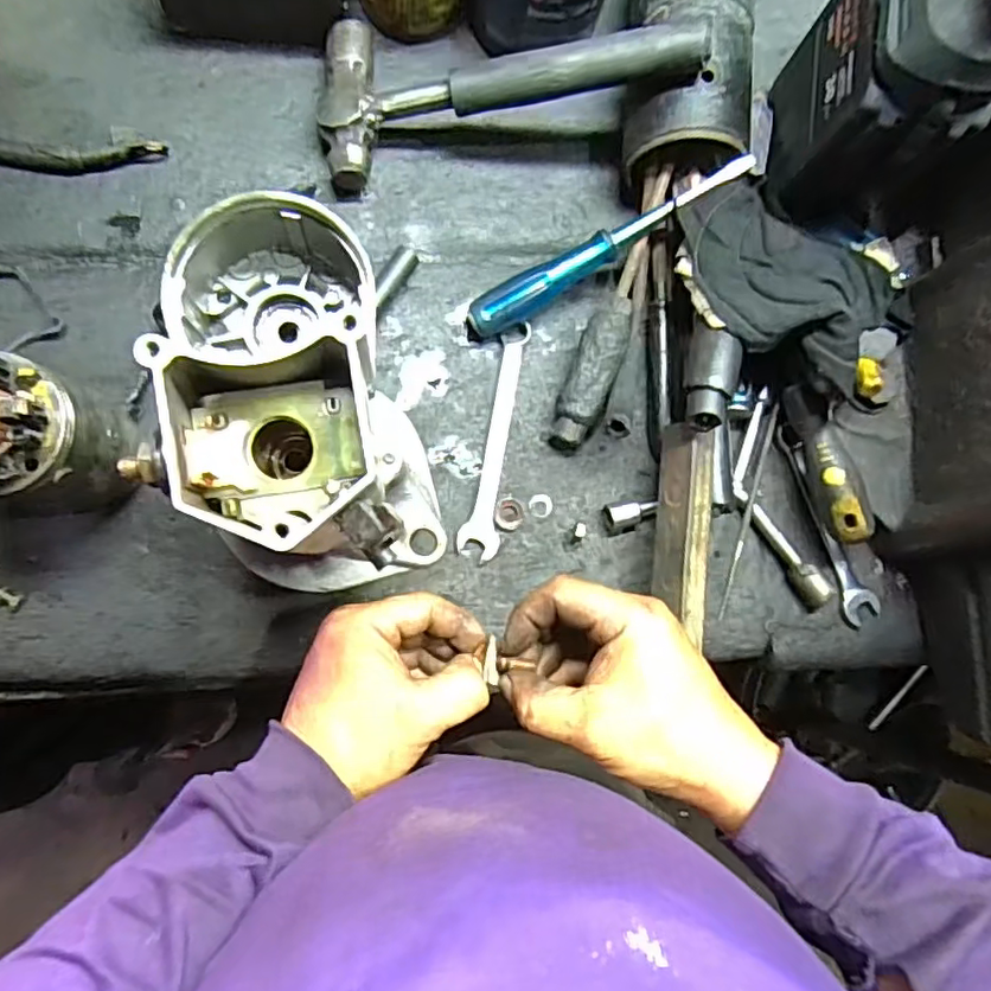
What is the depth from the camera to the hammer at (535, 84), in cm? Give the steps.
Edge pixels: (322, 66), (698, 74)
Real size across the line of sight: about 23.9 cm
Size in pixels = sqrt((698 - 322)^2 + (74 - 66)^2) = 376 px
Focal length: about 710 px
Distance from the camera = focal length * real size / size in pixels = 710 * 23.9 / 376 = 45.1 cm
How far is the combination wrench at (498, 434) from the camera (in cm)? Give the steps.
Edge pixels: (525, 332), (474, 549)
Real size across the line of sight: about 15.4 cm
Size in pixels = sqrt((525 - 474)^2 + (549 - 332)^2) = 223 px
Distance from the camera = focal length * real size / size in pixels = 710 * 15.4 / 223 = 49.0 cm
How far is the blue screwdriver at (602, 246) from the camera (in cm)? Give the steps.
Edge pixels: (467, 330), (754, 159)
Real size across the line of sight: about 22.2 cm
Size in pixels = sqrt((754 - 467)^2 + (330 - 159)^2) = 334 px
Distance from the camera = focal length * real size / size in pixels = 710 * 22.2 / 334 = 47.2 cm
